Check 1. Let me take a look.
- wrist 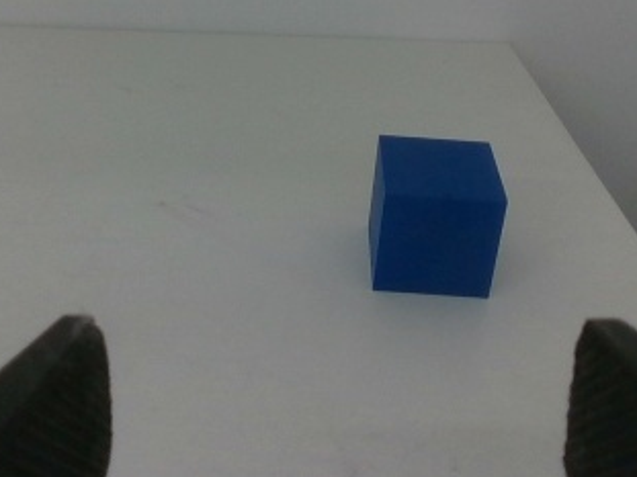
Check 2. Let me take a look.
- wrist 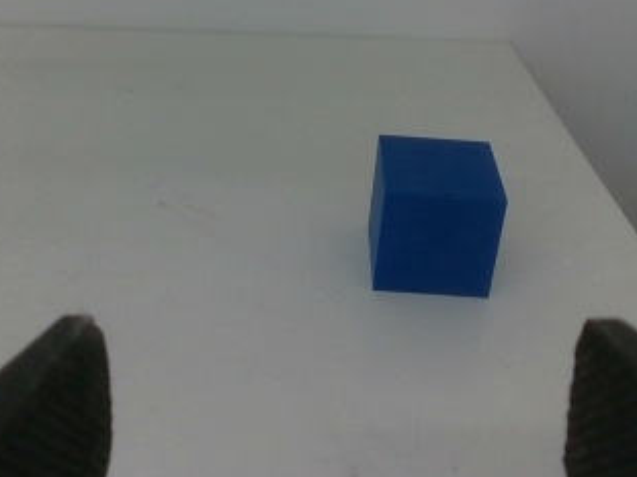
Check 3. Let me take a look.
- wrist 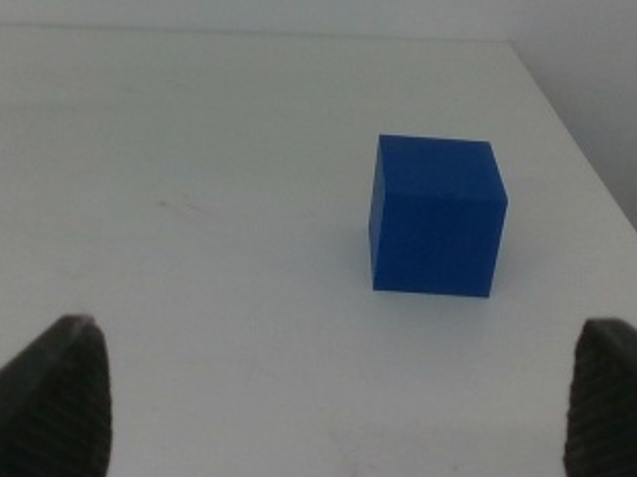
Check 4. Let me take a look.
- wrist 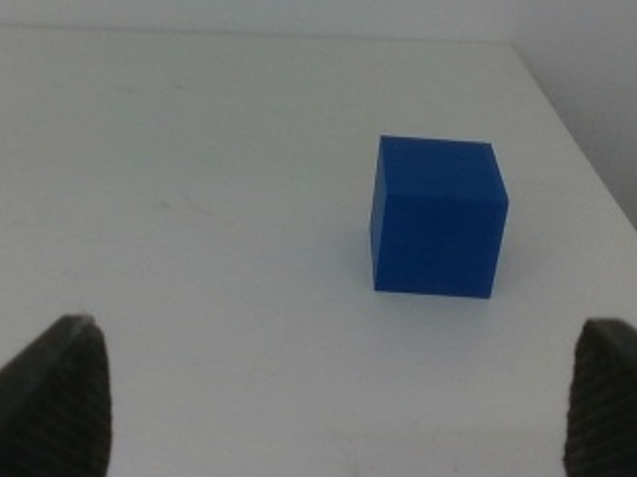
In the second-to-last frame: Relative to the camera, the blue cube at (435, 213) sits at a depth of 37.0 cm.
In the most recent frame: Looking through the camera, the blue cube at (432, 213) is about 37.0 cm away.
